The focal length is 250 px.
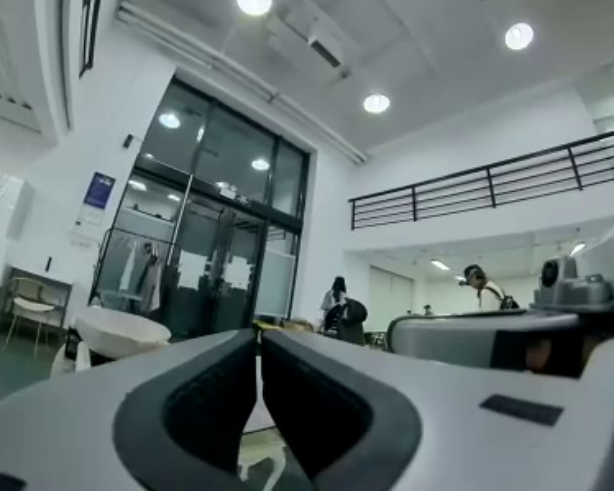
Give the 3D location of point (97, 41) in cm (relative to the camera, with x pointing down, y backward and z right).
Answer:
(-280.9, -196.5, -282.3)

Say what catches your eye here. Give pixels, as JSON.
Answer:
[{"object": "pan", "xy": [123, 332]}]

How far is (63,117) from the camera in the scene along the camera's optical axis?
1.685 metres

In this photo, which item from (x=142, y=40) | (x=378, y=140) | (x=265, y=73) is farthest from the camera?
(x=378, y=140)

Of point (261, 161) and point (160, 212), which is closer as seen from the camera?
point (160, 212)

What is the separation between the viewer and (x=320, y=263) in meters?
4.910

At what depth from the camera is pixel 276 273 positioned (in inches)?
177.93

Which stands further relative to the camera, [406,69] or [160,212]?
[406,69]

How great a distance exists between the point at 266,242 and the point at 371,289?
318.0 centimetres

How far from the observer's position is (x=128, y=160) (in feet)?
8.355

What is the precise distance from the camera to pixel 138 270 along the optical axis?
2.666 m

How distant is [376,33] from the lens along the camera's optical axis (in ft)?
11.372

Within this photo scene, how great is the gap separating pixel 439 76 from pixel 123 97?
5584mm

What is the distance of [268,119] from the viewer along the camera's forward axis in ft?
14.091

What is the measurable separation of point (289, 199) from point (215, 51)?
3077 mm

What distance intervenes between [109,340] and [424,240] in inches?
184.95

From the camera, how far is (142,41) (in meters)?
2.559

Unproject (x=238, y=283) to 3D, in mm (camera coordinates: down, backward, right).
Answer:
(627, -3901, -1079)
